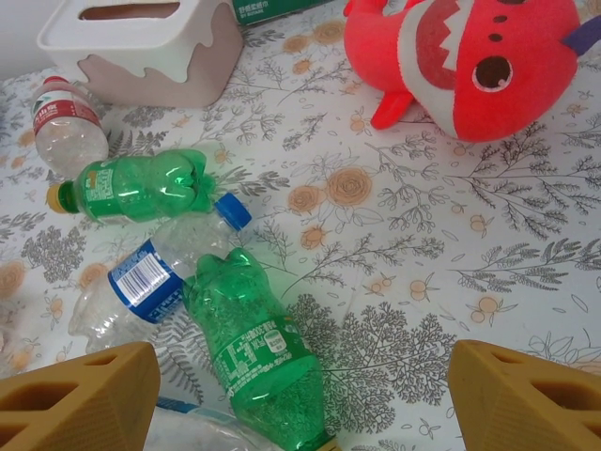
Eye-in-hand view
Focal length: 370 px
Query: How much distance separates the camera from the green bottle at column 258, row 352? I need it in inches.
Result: About 8.7 inches
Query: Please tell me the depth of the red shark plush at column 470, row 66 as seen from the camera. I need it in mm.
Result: About 250 millimetres
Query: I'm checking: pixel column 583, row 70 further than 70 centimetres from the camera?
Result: No
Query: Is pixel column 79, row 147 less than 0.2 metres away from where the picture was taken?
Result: No
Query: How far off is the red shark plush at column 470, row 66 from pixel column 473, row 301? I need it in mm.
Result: About 162 millimetres
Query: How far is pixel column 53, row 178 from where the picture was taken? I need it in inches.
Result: About 16.8 inches
